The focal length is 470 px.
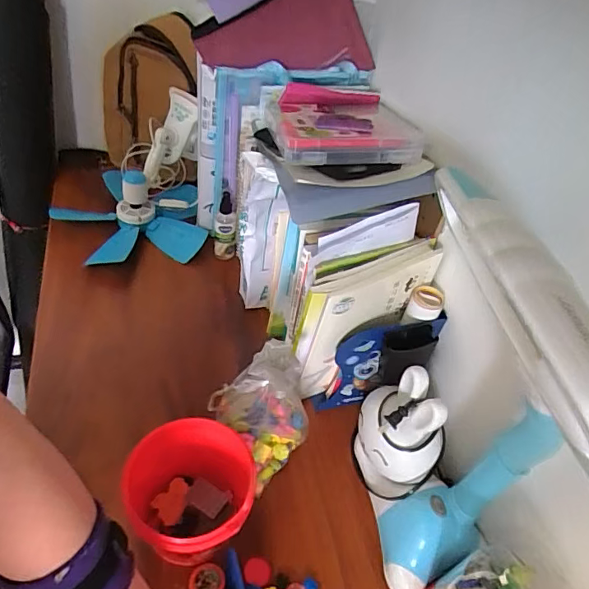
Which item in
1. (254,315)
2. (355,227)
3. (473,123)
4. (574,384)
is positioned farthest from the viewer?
(473,123)

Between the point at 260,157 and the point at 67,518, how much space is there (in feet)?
1.53

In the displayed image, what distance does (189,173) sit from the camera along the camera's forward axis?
1.07 meters

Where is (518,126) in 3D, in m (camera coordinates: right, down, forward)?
(0.554, -0.416, 1.173)

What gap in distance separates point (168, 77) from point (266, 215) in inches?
18.80

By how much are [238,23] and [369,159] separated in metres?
0.26

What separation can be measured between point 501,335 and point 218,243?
0.56 metres

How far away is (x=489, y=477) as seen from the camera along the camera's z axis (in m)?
0.51

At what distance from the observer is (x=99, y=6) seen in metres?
0.98

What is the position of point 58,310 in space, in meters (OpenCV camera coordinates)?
(-0.427, 0.029, 0.860)

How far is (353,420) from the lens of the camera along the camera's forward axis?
27.92 inches

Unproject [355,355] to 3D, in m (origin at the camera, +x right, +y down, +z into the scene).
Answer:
(0.081, 0.081, 0.630)

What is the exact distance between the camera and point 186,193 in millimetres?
1010

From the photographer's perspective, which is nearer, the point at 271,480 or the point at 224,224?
the point at 271,480

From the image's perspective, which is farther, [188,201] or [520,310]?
[188,201]

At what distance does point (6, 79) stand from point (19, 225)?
296mm

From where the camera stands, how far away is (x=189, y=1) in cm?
77.3

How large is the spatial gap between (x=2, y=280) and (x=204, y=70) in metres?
0.70

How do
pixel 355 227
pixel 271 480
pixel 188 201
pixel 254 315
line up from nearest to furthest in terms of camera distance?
pixel 355 227
pixel 271 480
pixel 254 315
pixel 188 201

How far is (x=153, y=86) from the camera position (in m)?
0.99

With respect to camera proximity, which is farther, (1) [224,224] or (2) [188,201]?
(2) [188,201]

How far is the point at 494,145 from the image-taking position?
1.23 m

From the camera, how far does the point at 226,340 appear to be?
84.6 centimetres
